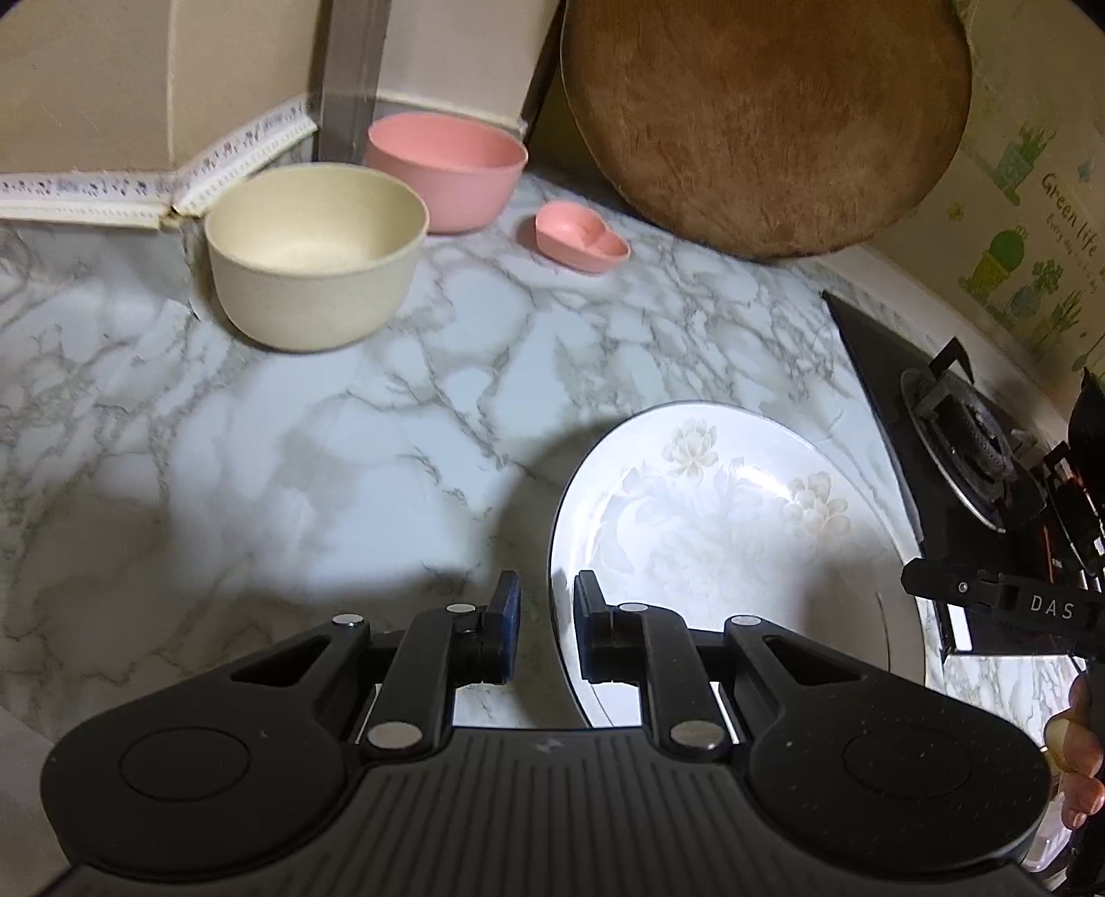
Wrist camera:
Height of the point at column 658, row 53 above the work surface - 156 millimeters
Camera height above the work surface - 181 millimeters
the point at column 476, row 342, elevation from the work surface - 0 millimeters
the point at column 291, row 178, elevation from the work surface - 53 millimeters
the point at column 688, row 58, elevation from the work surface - 163 millimeters
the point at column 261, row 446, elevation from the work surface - 0 millimeters
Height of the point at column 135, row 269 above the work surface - 22 millimeters
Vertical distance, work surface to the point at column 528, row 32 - 137 millimeters
